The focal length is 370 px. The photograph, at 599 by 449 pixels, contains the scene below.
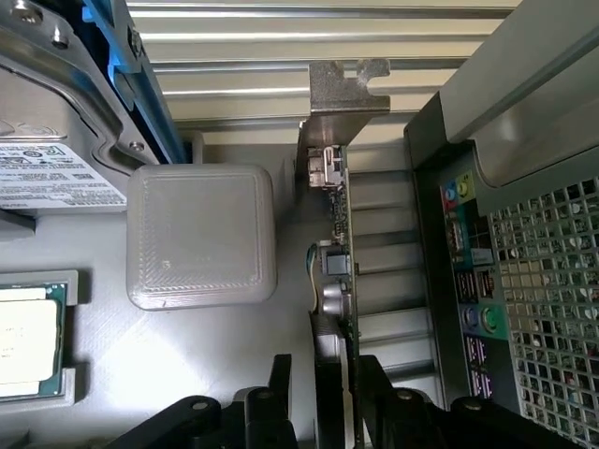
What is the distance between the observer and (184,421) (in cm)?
8.7

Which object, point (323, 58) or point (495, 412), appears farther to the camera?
point (323, 58)

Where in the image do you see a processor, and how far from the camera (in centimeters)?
(29, 333), 17.2 centimeters

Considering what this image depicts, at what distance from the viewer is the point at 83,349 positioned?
18.7cm

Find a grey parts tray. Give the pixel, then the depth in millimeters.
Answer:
(201, 234), 69 millimeters

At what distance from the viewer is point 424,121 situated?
0.677 feet

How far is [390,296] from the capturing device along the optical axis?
22.3 centimetres

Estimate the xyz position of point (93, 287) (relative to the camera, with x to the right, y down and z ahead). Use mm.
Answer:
(-109, 31, 193)

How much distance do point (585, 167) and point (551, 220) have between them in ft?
0.079

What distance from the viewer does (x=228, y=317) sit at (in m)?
0.202

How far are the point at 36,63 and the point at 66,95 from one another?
10 mm

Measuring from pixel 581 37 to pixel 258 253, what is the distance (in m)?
0.119

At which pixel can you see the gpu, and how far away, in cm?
(335, 281), 13.4 cm

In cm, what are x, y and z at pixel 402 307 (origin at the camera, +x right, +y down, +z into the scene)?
(6.3, 4.7, 22.3)

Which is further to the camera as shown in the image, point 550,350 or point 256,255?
point 550,350

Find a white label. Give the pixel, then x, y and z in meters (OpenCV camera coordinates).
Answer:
(51,173), at (-0.089, -0.020, 0.132)

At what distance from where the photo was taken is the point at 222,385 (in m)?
0.195

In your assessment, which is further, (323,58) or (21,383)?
(323,58)

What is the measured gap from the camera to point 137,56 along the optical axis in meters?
0.094

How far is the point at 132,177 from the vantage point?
0.235 feet
